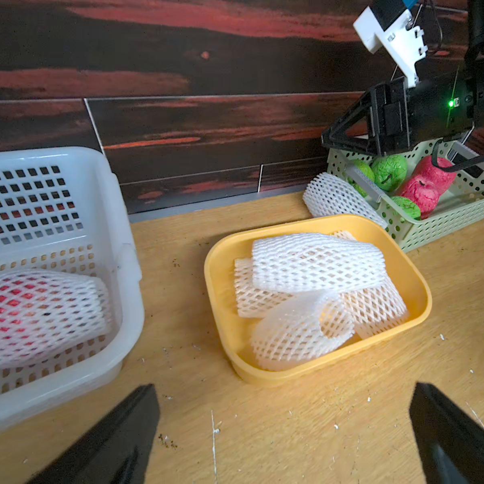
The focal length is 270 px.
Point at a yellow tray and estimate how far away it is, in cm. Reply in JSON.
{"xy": [233, 247], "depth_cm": 32.0}
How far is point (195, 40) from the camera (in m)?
0.292
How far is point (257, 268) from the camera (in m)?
0.267
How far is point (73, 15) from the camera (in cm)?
23.9
